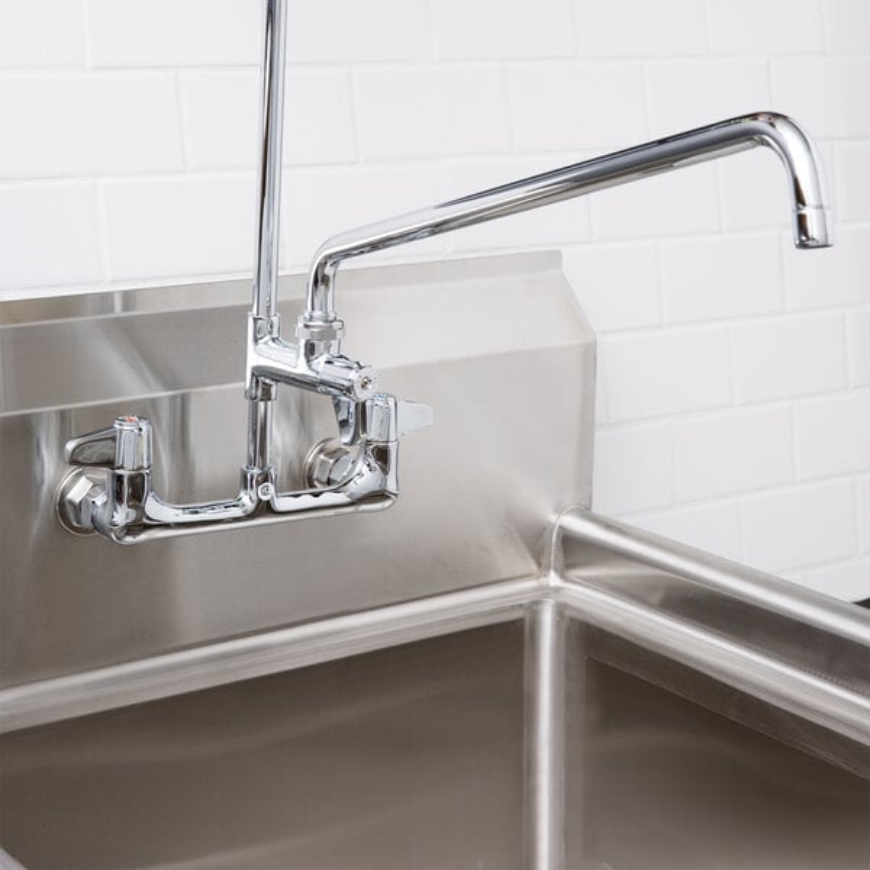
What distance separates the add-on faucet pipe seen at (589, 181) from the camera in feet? Close to 4 feet.
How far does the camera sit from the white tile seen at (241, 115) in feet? Close to 5 feet.
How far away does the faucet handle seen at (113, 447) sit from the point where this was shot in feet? It's 5 feet away.
